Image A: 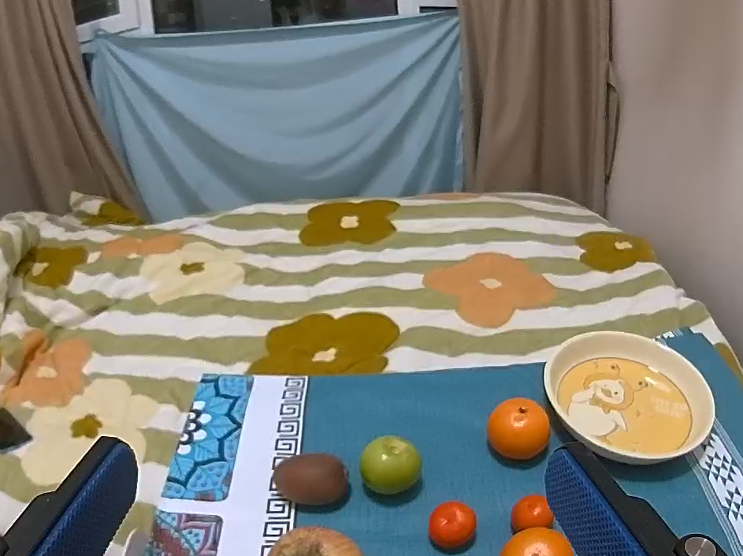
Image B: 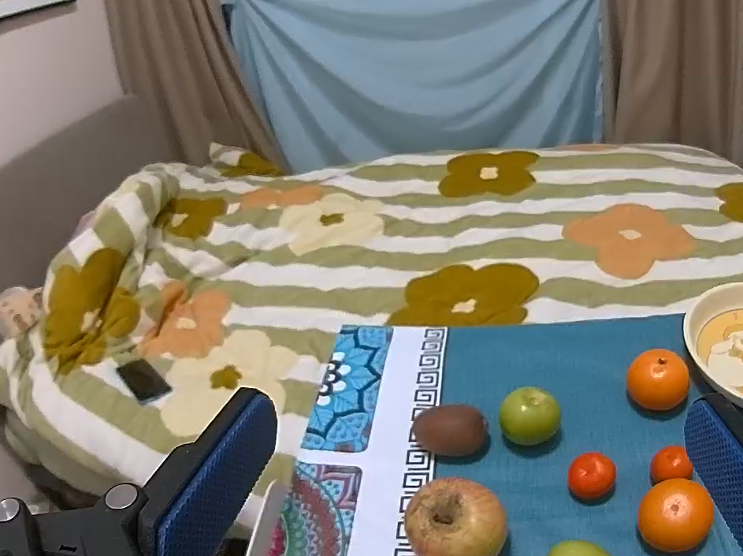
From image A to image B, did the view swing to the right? no
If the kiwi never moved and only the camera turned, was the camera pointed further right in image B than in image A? no
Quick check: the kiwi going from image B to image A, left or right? left
